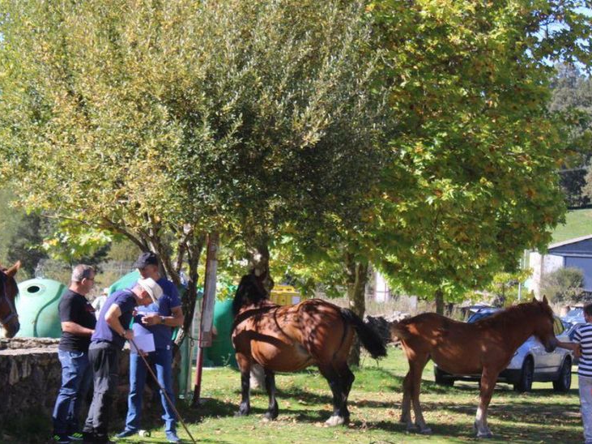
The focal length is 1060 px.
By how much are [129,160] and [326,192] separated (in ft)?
8.26

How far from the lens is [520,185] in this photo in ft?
57.8

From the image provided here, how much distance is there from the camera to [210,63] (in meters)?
11.9

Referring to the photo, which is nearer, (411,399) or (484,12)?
(411,399)

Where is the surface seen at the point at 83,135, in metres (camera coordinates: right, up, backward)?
(-2.42, 0.98, -11.99)

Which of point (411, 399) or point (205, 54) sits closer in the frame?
point (205, 54)

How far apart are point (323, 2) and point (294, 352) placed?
4.64m

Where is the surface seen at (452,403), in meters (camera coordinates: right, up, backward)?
(2.91, -3.38, -19.77)

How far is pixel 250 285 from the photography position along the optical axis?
1520 cm

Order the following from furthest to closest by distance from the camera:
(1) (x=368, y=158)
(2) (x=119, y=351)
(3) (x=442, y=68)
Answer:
(3) (x=442, y=68)
(1) (x=368, y=158)
(2) (x=119, y=351)

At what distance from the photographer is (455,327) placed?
1436 centimetres

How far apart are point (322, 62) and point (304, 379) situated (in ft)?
31.4

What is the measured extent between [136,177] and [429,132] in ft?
21.7

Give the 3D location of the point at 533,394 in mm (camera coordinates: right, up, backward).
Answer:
(5322, -3862, -23899)

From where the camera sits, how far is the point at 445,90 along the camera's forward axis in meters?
16.8

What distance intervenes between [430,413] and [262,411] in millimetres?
3381

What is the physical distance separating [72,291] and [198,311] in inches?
467

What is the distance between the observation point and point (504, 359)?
46.4 ft

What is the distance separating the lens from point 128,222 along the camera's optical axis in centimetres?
1231

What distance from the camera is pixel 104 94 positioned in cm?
1191

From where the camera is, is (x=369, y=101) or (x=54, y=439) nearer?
(x=54, y=439)

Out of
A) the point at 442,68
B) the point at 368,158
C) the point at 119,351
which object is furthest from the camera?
the point at 442,68

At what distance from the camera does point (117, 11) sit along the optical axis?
506 inches
